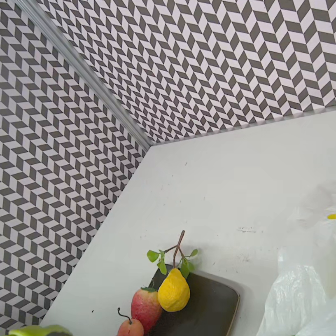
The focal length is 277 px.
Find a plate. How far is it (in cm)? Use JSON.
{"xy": [204, 315], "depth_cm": 41.0}
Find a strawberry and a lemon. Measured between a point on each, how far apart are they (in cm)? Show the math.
Strawberry: pixel (145, 309), depth ≈ 43.5 cm
Lemon: pixel (173, 289), depth ≈ 42.2 cm
Offset in the image plane ≈ 5.5 cm
Depth offset = 43.5 − 42.2 = 1.3 cm
Total distance = √(offset in the image plane² + depth offset²) = √(5.5² + 1.3²) = 5.7 cm
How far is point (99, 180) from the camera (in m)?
0.867
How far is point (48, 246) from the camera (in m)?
0.758
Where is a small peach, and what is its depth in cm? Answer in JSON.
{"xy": [130, 332], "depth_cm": 41.2}
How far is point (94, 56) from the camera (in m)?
0.758
